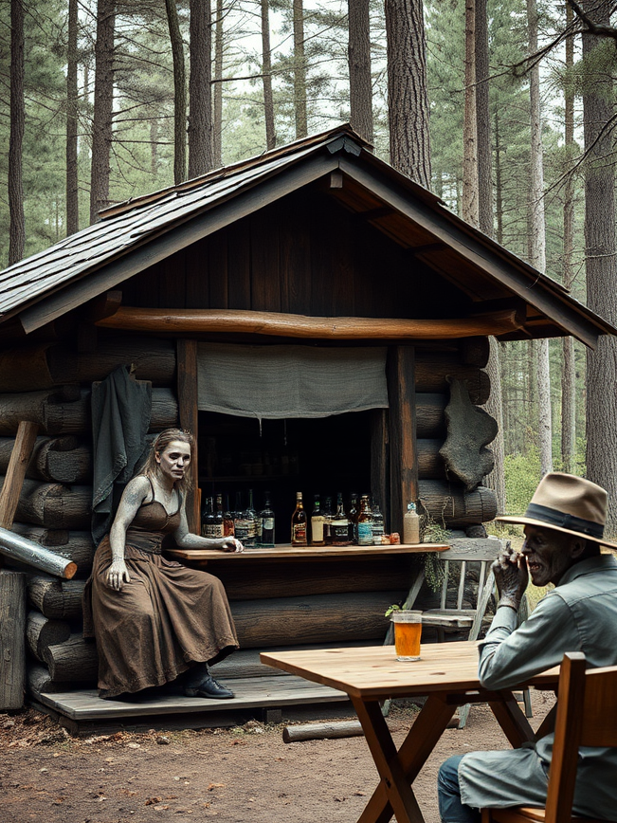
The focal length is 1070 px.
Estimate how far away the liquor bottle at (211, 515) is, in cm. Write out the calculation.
Edge pixels: (212, 497), (212, 538)
Actual size ≈ 31.4 cm
Apparent size = 538 - 497 = 41 px
Distance from the camera = focal length * actual size / apparent size = 1070 * 31.4 / 41 = 819.5 cm
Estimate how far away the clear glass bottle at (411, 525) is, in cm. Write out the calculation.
Edge pixels: (410, 501), (411, 544)
Actual size ≈ 32.0 cm
Apparent size = sqrt((411 - 410)^2 + (544 - 501)^2) = 43 px
Distance from the camera = focal length * actual size / apparent size = 1070 * 32.0 / 43 = 796.3 cm
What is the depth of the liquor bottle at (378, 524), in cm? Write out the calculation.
Edge pixels: (376, 503), (378, 545)
Actual size ≈ 32.3 cm
Apparent size = sqrt((378 - 376)^2 + (545 - 503)^2) = 42 px
Distance from the camera = focal length * actual size / apparent size = 1070 * 32.3 / 42 = 822.9 cm
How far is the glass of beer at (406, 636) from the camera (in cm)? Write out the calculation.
Edge pixels: (406, 610), (406, 661)
Actual size ≈ 21.5 cm
Apparent size = 661 - 610 = 51 px
Distance from the camera = focal length * actual size / apparent size = 1070 * 21.5 / 51 = 451.1 cm
